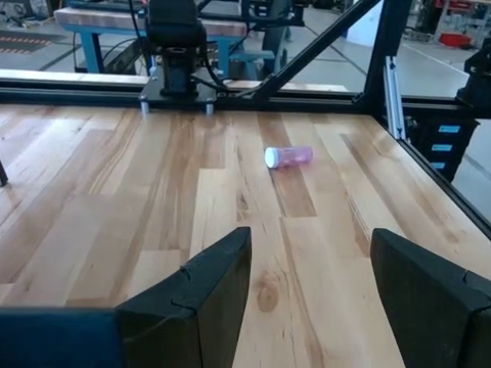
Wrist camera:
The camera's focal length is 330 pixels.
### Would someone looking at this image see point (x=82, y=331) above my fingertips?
No.

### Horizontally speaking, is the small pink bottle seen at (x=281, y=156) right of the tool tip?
No.

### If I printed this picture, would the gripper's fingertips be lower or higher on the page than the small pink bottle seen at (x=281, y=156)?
Lower.

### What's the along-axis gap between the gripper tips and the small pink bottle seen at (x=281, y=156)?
32.6 cm.

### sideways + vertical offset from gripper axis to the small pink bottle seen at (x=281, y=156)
1.9 cm left / 5.7 cm down.

